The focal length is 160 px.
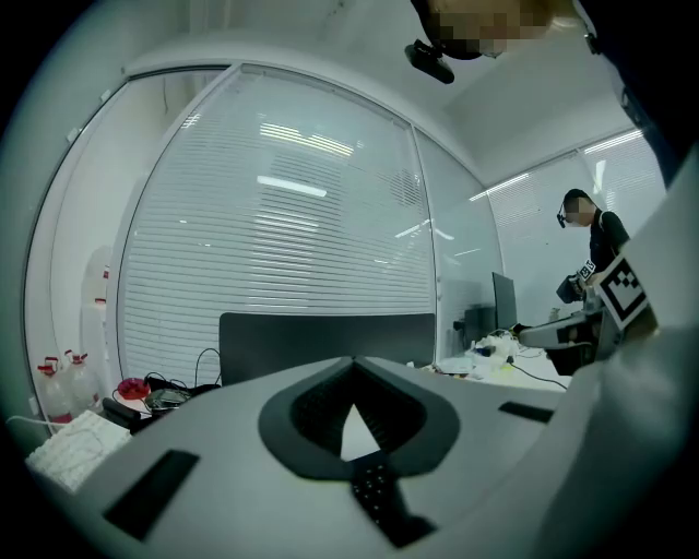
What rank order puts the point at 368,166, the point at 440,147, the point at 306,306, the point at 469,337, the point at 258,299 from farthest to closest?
the point at 440,147, the point at 469,337, the point at 368,166, the point at 306,306, the point at 258,299

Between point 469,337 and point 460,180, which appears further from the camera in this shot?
point 460,180

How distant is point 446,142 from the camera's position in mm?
1131

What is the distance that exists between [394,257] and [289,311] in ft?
1.493

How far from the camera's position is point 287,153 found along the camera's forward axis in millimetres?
517

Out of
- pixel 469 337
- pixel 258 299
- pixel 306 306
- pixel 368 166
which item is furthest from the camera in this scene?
pixel 469 337

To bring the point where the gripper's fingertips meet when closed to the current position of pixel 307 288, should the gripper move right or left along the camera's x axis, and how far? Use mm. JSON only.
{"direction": "left", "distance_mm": 135}

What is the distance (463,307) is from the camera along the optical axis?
84.9 cm

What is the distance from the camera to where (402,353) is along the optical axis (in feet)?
1.923

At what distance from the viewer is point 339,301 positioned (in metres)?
0.531

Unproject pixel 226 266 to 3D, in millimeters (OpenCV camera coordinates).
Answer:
(-341, -33, 396)

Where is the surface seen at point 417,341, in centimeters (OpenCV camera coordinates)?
(28.2, 25.7, 62.5)

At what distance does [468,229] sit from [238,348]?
4.661 ft

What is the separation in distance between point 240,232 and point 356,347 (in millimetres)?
505

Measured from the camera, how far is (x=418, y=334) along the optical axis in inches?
24.81

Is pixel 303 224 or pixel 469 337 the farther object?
pixel 469 337

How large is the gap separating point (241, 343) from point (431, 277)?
80.5 cm

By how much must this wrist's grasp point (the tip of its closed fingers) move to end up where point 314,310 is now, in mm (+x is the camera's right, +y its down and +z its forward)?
(-115, 44, 380)

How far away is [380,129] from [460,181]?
31.99 inches

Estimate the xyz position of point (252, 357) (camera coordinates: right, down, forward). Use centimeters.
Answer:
(-25.6, 21.0, 37.7)

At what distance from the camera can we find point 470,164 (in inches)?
51.40

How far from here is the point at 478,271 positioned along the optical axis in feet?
3.304

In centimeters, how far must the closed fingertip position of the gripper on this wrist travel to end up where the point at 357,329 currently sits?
42.3

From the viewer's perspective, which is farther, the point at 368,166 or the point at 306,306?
the point at 368,166

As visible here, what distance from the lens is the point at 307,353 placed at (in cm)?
44.2

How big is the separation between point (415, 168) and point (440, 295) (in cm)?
76.2

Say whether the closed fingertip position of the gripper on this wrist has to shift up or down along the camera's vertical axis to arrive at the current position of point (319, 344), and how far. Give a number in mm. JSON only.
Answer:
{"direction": "down", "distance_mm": 140}
